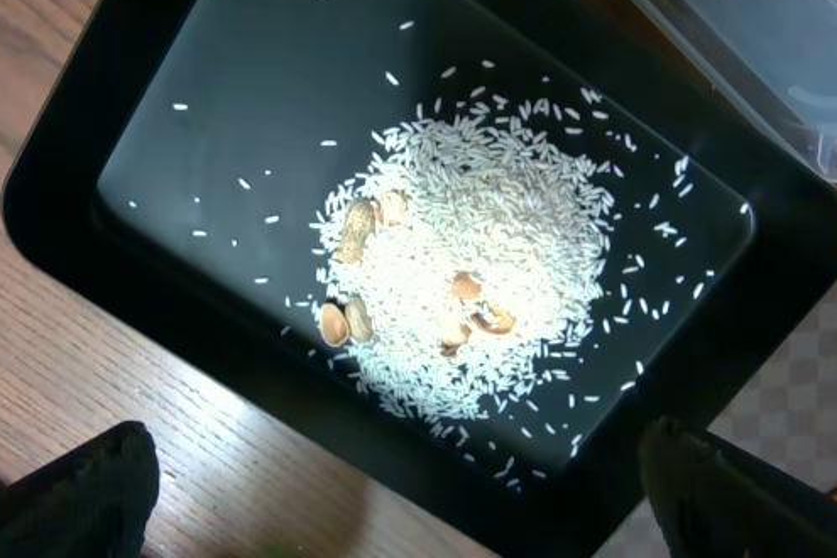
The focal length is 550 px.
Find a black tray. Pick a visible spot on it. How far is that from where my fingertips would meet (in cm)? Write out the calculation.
Where the fingertips would meet: at (389, 449), depth ≈ 9.5 cm
Black tray: at (283, 49), depth ≈ 22.4 cm
Forward = object depth − fingertip depth = 22.4 − 9.5 = 12.9 cm
Right of the fingertips ≈ -4.5 cm
Down from the fingertips ≈ -11.8 cm
Straight-line distance = √(forward² + right² + down²) = √(12.9² + (-4.5)² + (-11.8)²) = 18.1 cm
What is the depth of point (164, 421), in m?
0.263
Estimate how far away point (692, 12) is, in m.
0.212
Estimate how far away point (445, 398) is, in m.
0.252
